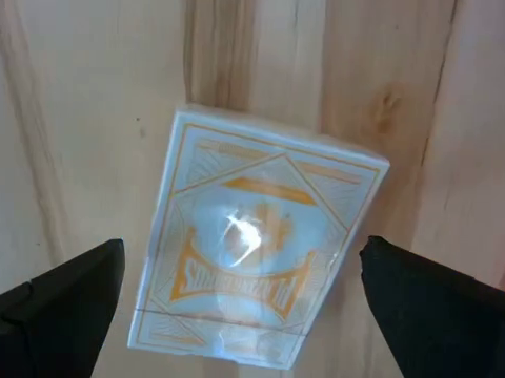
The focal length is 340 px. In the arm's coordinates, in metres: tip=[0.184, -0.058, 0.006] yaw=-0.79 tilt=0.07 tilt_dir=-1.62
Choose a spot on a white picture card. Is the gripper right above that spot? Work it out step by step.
White picture card: pixel (255, 242)
Spot straight below the gripper: (241, 249)
Gap right in the picture ≈ 0.004 m
Gap up in the picture ≈ 0.003 m
Picture right, in the arm's axes = (cos(yaw), sin(yaw)) = (cos(-0.79), sin(-0.79)) = (0.704, -0.710)
Picture up, in the arm's axes = (-sin(yaw), cos(yaw)) = (0.710, 0.704)
Move = gap right × picture right + gap up × picture up = 0.004 × (0.704, -0.710) + 0.003 × (0.710, 0.704) = (0.005, -0.001) m
Target = tip + move = (0.184, -0.058) + (0.005, -0.001) = (0.189, -0.059) m
Distance to move = √(0.005² + (-0.001)²) = 0.005 m
Lined up (within 0.02 m)? 0.005 < 0.02, so yes
